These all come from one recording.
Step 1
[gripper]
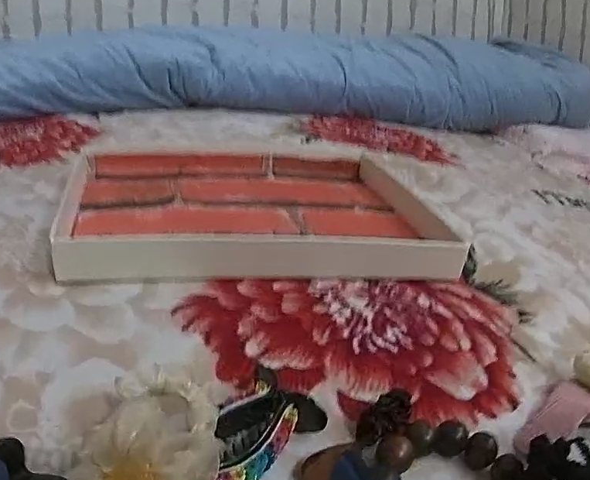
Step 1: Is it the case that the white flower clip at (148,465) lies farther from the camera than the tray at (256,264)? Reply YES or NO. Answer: NO.
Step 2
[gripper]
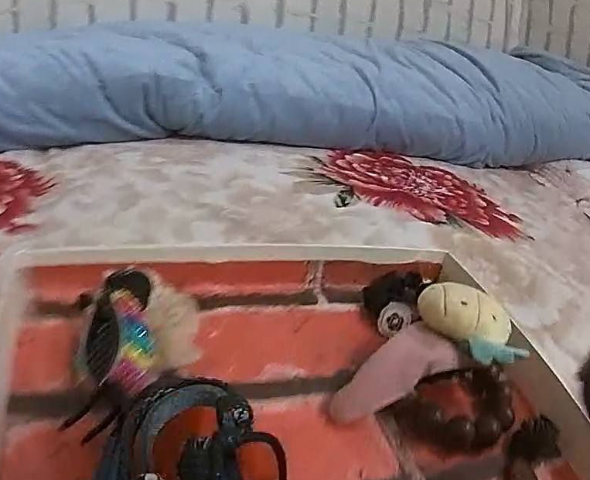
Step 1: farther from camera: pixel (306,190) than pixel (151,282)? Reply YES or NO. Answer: YES.
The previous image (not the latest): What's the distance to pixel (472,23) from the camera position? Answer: 1393 millimeters.
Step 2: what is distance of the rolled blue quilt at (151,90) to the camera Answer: 565 millimeters.
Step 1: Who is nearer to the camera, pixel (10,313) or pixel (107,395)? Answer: Pixel (107,395).
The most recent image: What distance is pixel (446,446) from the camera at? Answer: 239 millimeters.
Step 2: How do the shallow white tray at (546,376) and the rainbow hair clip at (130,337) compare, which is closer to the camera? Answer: The rainbow hair clip.
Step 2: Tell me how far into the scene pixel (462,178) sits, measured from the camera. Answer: 722 millimeters.
